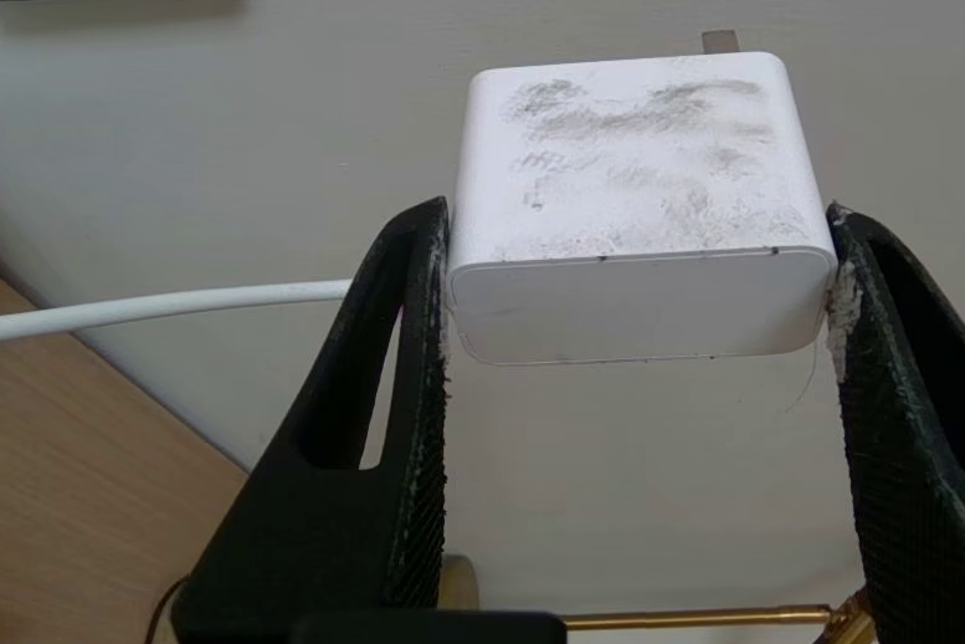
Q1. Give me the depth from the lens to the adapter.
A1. 12.1 centimeters

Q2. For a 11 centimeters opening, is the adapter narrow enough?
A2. yes

